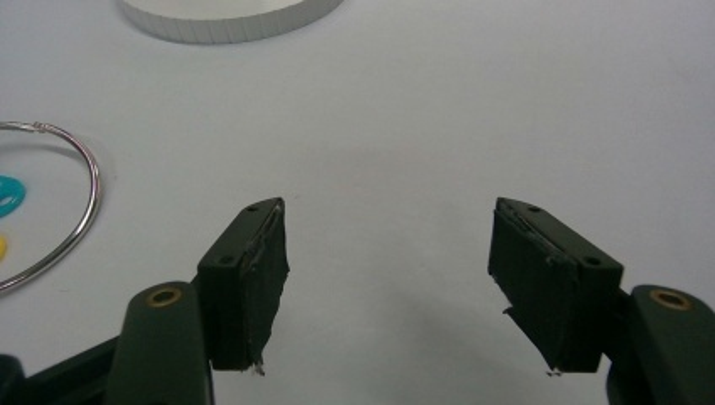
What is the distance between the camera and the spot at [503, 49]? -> From the lens, the spot at [503, 49] is about 8.7 in away.
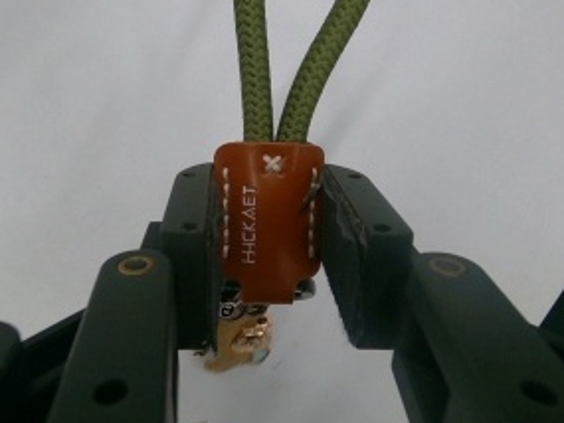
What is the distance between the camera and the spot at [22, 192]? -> From the lens, the spot at [22, 192] is about 6.5 in away.
